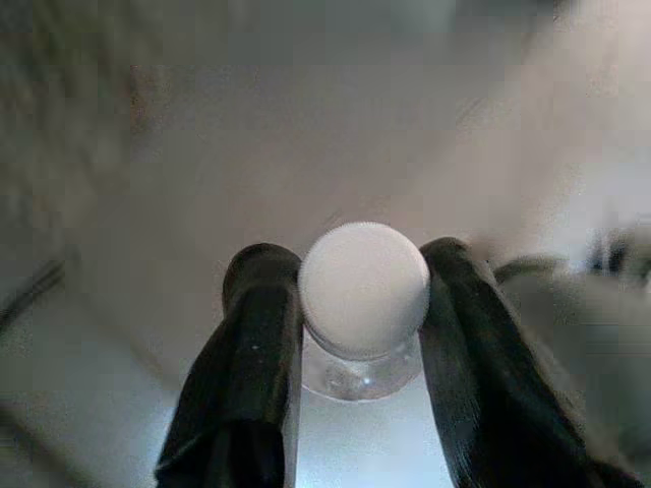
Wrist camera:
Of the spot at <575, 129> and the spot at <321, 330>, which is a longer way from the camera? spot at <575, 129>
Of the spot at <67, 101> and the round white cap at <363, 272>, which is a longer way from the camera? spot at <67, 101>
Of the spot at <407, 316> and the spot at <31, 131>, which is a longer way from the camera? spot at <31, 131>
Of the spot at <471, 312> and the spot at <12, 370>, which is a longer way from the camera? spot at <12, 370>
